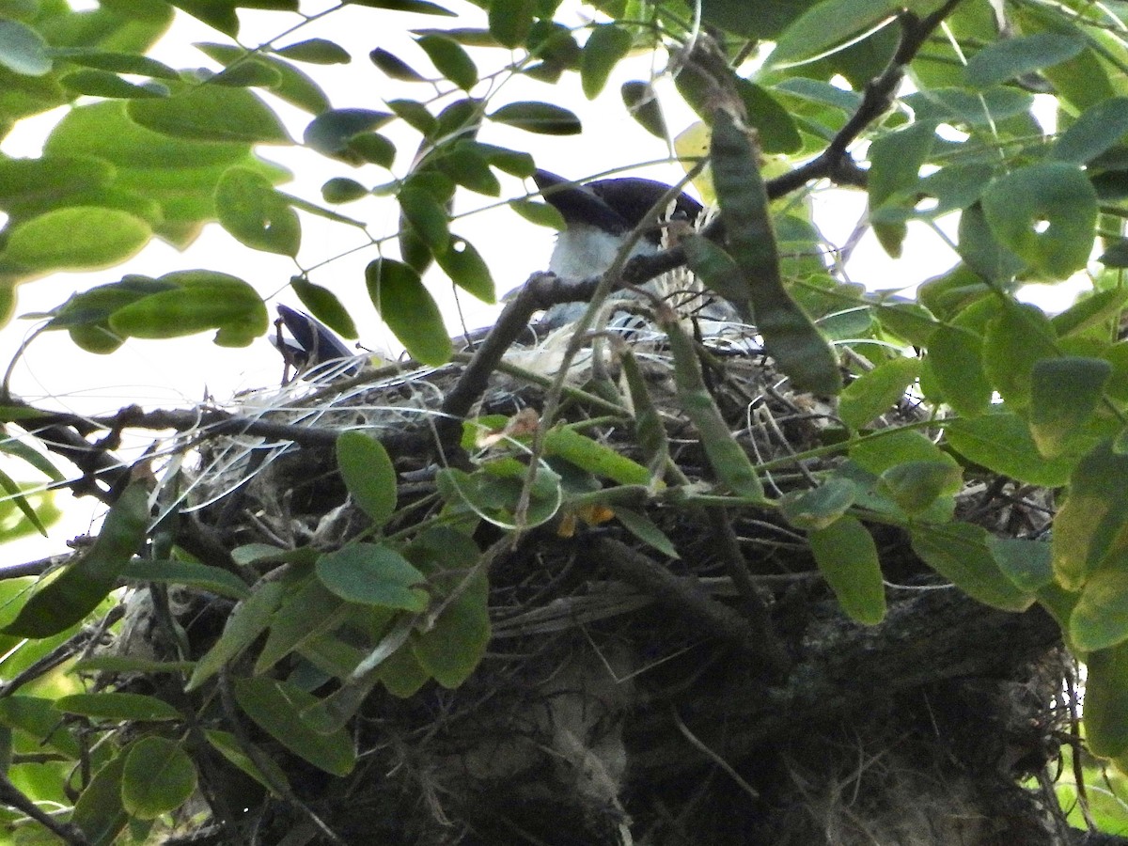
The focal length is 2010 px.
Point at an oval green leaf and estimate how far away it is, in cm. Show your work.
Location: (211, 115)
Edge pixels: (128, 107), (281, 123)
Size in the image = sqrt((281 - 128)^2 + (123 - 107)^2) = 154 px
Actual size: about 4.0 cm
Distance from the camera = focal length * actual size / size in the image = 2010 * 4.0 / 154 = 52.2 cm
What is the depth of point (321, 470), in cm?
69.7
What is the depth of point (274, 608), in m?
0.540
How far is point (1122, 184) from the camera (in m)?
0.494
